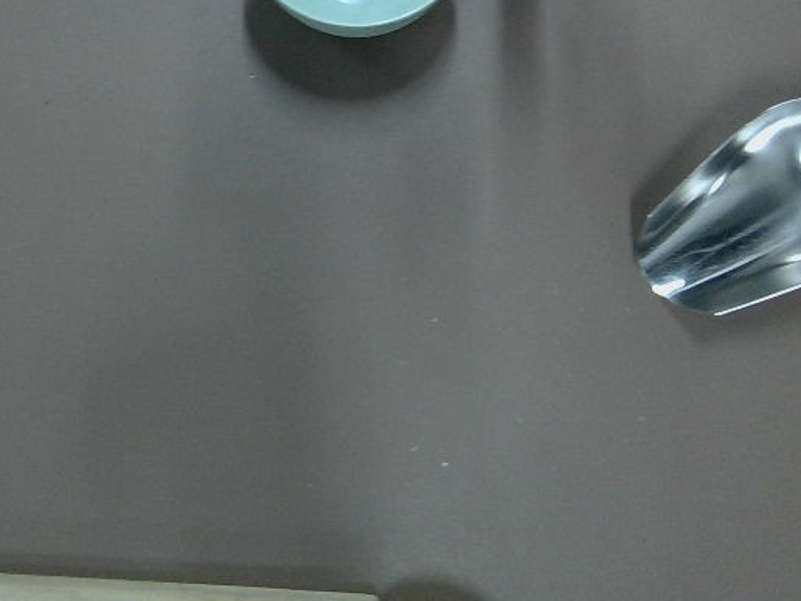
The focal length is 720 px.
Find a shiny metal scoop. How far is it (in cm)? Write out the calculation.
Pixel: (742, 235)
Opposite edges: (722, 145), (777, 293)
Size in pixels = √((777 - 722)² + (293 - 145)²) = 158 px
True size ≈ 9.0 cm
Distance from the camera = focal length · true size / size in pixels = 720 · 9.0 / 158 = 41.0 cm
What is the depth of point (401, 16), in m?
0.402
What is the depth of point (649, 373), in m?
0.423
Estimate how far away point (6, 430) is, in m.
0.424
